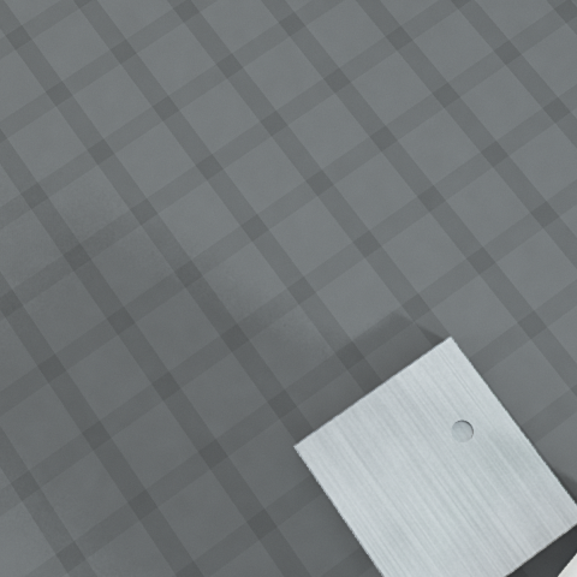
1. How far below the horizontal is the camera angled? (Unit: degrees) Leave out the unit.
75
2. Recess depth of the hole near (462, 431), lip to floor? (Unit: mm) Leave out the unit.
3
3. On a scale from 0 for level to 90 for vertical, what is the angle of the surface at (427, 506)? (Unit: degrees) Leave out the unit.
0
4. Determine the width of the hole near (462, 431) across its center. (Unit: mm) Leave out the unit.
7
